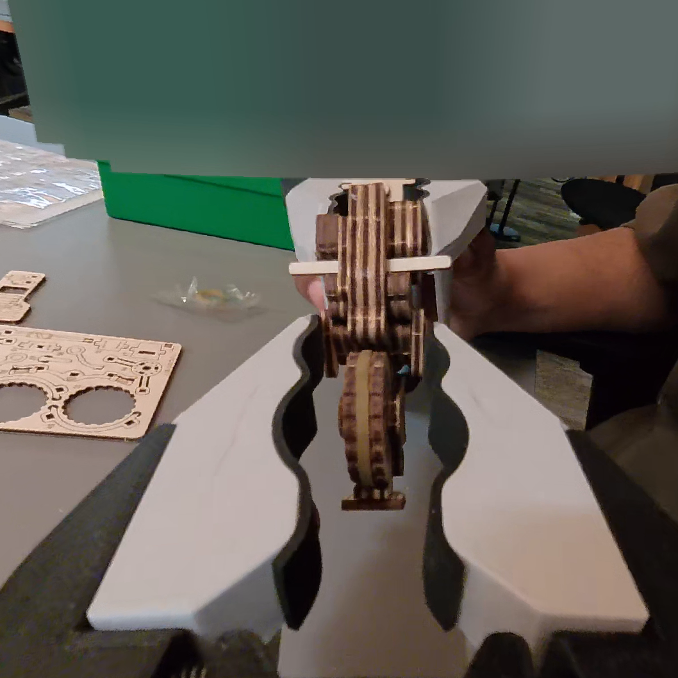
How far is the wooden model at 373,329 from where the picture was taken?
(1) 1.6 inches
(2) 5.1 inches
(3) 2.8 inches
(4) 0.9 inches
(2)

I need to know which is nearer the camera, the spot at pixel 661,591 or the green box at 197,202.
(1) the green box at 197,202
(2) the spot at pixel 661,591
(2)

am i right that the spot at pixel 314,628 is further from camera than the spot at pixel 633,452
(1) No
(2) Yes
(1)

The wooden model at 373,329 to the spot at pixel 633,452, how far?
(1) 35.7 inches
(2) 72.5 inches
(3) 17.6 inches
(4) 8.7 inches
(4)

